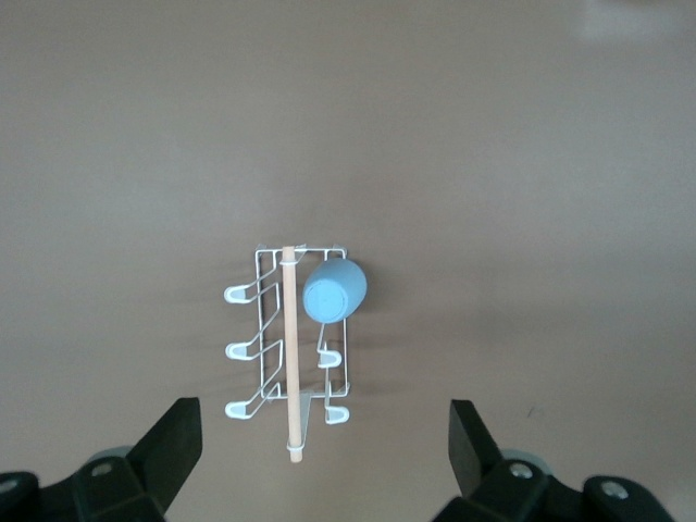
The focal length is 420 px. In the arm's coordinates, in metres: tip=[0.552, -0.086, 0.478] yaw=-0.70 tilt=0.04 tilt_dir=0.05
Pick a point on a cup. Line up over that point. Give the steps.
Cup: at (333, 288)
Going straight down, the gripper lands at: (334, 304)
Offset right in the picture ≈ -0.001 m
Offset up in the picture ≈ 0.018 m
Picture right, in the arm's axes = (cos(yaw), sin(yaw)) = (cos(-0.70), sin(-0.70)) = (0.765, -0.644)
Picture up, in the arm's axes = (-sin(yaw), cos(yaw)) = (0.644, 0.765)
Move = offset right × picture right + offset up × picture up = -0.001 × (0.765, -0.644) + 0.018 × (0.644, 0.765) = (0.011, 0.014) m
Target = tip + move = (0.552, -0.086) + (0.011, 0.014) = (0.563, -0.072) m
Length of the move = √(0.011² + 0.014²) = 0.018 m
Lined up before the move (within 0.02 m)? 0.018 < 0.02, so yes
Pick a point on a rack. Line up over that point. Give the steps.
Rack: at (288, 349)
Going straight down, the gripper lands at: (334, 304)
Offset right in the picture ≈ -0.052 m
Offset up in the picture ≈ -0.049 m
Picture right, in the arm's axes = (cos(yaw), sin(yaw)) = (cos(-0.70), sin(-0.70)) = (0.765, -0.644)
Picture up, in the arm's axes = (-sin(yaw), cos(yaw)) = (0.644, 0.765)
Move = offset right × picture right + offset up × picture up = -0.052 × (0.765, -0.644) + (-0.049) × (0.644, 0.765) = (-0.071, -0.004) m
Target = tip + move = (0.552, -0.086) + (-0.071, -0.004) = (0.481, -0.090) m
Length of the move = √((-0.071)² + (-0.004)²) = 0.071 m
Lined up before the move (within 0.02 m)? 0.071 ≥ 0.02, so no
